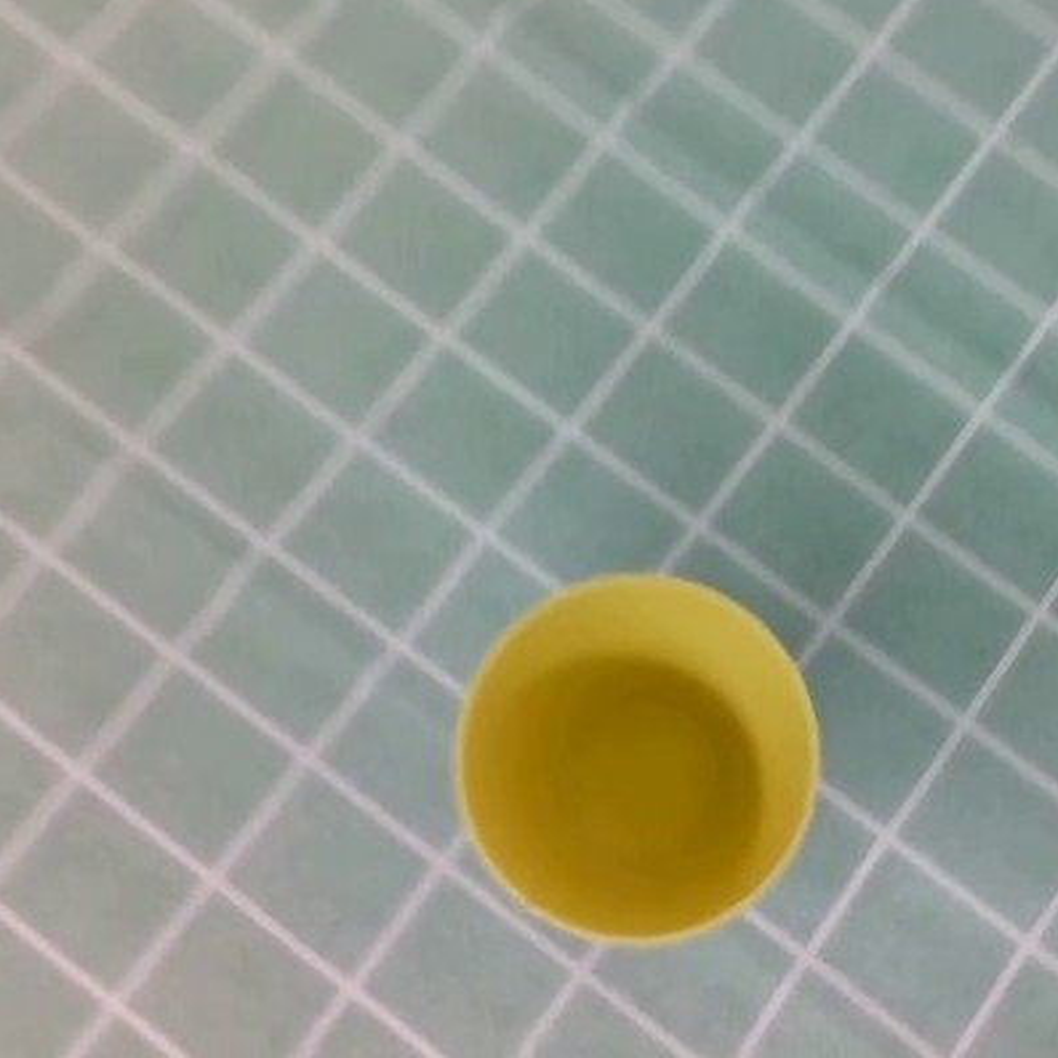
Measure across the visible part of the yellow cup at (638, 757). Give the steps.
True span ≈ 8.3 cm
Edges: (638, 574), (638, 944)
Span in the image = 944 − 574 = 370 px
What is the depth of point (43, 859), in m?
0.44
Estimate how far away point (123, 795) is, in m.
0.45
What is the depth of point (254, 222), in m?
0.49
